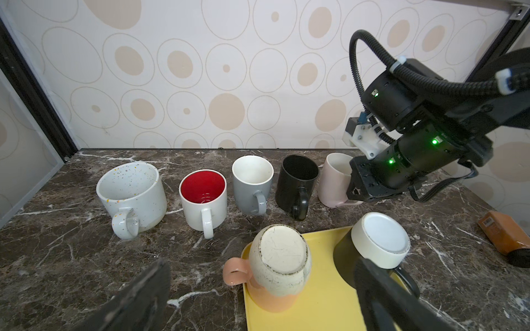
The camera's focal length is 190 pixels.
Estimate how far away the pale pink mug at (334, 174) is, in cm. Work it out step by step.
Actual span ~ 11.8 cm
Edge pixels: (330, 154), (341, 206)
Span in pixels = sqrt((341 - 330)**2 + (206 - 154)**2) = 53 px
Depth = focal length * actual span / span in pixels = 190 * 11.8 / 53 = 42.3 cm
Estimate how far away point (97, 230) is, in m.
0.341
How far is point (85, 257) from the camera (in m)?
0.305
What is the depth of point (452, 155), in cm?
20.2
